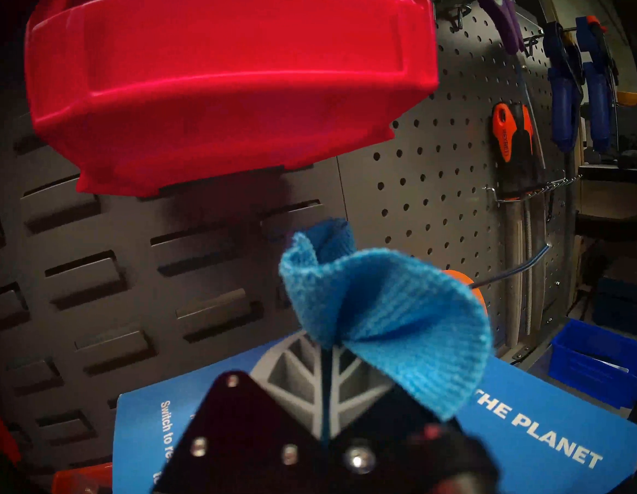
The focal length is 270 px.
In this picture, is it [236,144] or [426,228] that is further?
[426,228]

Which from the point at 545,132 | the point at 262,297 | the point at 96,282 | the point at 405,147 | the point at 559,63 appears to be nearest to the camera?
the point at 96,282

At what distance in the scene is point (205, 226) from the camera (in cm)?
17.6

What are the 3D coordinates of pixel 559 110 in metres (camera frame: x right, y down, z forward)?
(0.304, -0.177, 0.272)

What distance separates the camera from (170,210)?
16.5 centimetres

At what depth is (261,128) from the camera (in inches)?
2.85

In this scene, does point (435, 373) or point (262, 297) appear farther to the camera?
point (262, 297)

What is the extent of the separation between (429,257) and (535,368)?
1.086 ft

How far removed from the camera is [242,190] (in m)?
0.18

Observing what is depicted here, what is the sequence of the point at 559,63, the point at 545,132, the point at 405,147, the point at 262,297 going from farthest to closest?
the point at 545,132 → the point at 559,63 → the point at 405,147 → the point at 262,297

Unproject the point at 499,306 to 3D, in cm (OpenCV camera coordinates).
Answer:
(24.9, 8.1, 33.7)

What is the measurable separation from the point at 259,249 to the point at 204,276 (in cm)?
4.2

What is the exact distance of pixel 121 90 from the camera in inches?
1.63

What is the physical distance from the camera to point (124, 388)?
0.539 feet

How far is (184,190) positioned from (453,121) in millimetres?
258

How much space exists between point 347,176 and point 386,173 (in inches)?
1.56

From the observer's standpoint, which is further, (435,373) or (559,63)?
(559,63)

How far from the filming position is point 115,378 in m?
0.16

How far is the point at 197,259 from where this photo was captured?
0.18 meters

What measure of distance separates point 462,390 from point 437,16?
1.092 feet

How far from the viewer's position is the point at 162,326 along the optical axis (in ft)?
0.56

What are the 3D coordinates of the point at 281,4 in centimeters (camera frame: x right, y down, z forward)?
(-0.8, -5.3, 5.1)

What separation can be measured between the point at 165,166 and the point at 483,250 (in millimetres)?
337
